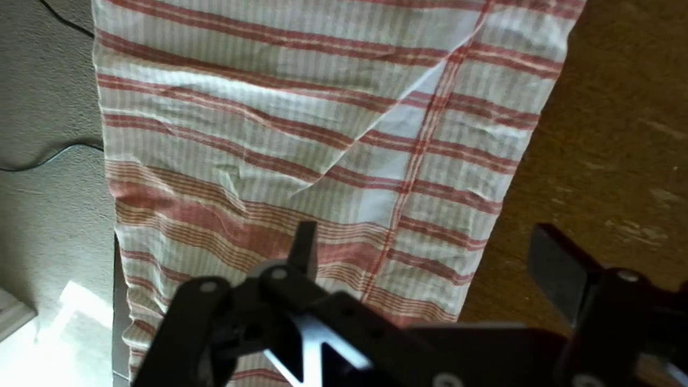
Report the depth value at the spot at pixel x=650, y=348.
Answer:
11.3 cm
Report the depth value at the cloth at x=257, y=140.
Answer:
26.0 cm
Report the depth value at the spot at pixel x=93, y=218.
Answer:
142.7 cm
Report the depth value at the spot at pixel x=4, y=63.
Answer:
122.0 cm
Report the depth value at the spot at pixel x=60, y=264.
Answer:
159.5 cm
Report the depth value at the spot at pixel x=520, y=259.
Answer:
25.9 cm
